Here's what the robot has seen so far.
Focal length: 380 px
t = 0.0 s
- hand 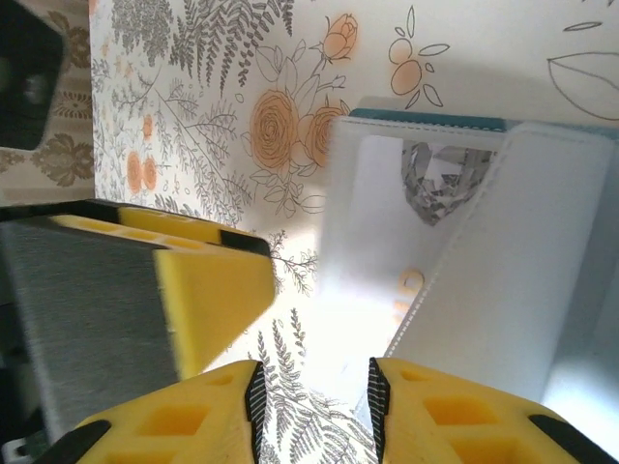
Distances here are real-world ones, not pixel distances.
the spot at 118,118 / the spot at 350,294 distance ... 0.327 m
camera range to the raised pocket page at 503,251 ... 0.103 m
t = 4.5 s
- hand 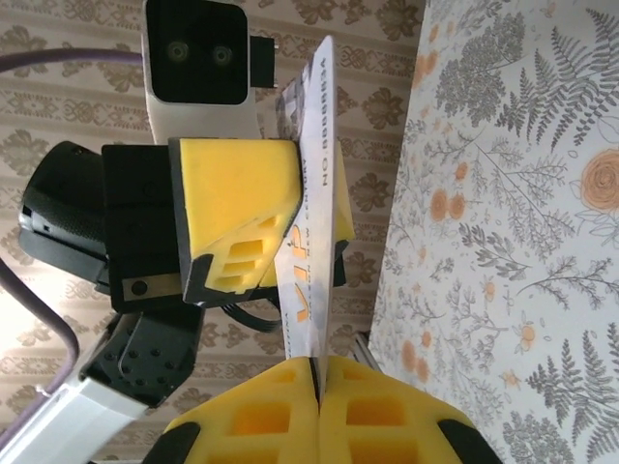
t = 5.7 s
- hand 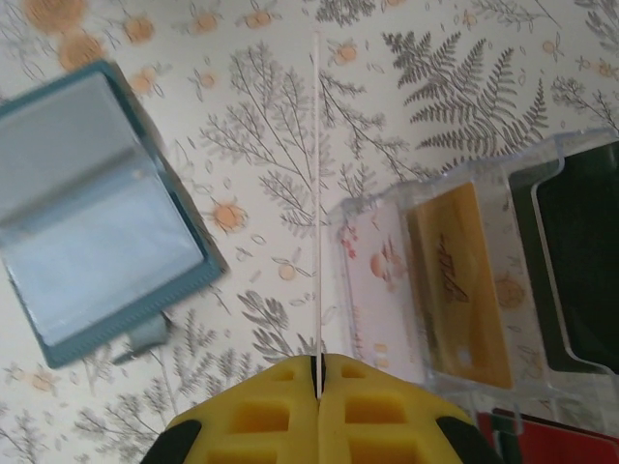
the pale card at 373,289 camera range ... 0.198 m
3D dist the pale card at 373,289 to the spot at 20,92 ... 0.246 m
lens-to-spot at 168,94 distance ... 0.238 m
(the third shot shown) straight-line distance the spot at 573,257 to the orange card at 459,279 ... 0.044 m
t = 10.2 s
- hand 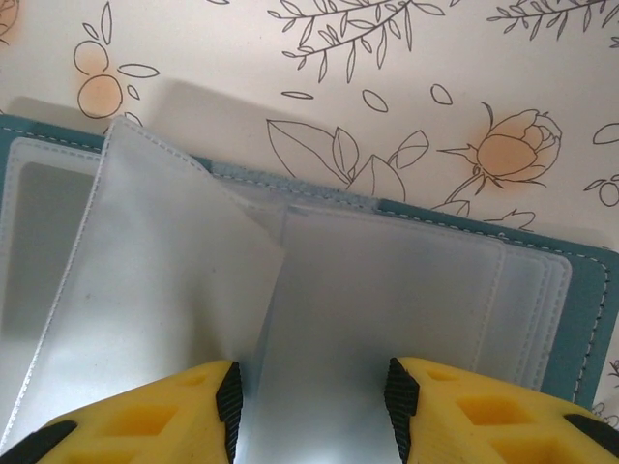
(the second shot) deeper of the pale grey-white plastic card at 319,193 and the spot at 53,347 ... The spot at 53,347
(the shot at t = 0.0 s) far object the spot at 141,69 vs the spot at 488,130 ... The spot at 141,69
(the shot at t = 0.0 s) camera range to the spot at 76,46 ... 0.468 m
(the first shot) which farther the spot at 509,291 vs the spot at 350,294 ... The spot at 350,294
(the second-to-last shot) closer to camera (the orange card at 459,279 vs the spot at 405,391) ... The spot at 405,391
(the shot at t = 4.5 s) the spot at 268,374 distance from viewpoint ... 0.080 m
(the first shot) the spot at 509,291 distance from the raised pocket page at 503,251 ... 0.011 m
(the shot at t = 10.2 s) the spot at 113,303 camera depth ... 0.090 m
